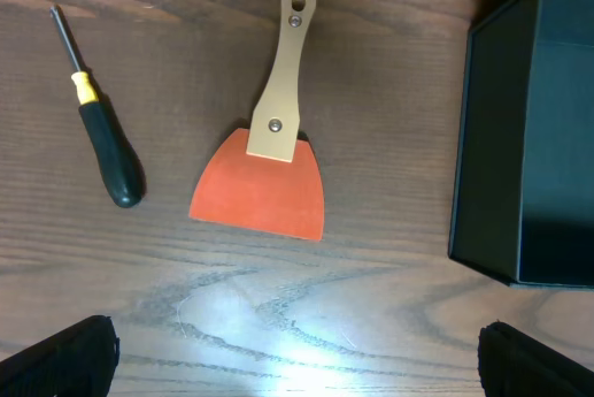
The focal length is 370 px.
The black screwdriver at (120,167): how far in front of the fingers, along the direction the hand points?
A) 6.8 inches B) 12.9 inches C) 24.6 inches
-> A
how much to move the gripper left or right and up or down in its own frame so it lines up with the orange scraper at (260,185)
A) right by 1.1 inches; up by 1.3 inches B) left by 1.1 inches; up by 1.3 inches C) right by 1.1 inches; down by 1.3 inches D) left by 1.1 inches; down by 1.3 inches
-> D
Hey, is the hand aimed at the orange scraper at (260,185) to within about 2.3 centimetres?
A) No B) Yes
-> A
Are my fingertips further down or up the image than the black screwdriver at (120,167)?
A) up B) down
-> B
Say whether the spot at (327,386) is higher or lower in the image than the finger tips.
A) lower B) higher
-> A
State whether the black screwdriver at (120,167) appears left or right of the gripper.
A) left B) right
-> A
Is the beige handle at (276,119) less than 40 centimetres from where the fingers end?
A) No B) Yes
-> B
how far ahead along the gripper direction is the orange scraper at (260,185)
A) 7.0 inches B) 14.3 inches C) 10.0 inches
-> A
